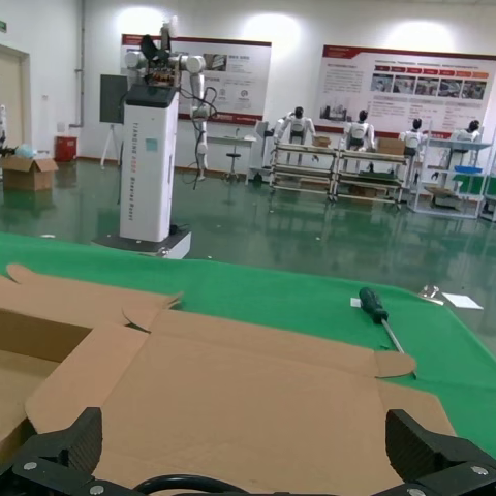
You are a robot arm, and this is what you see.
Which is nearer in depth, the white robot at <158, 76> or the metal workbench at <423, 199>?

white robot

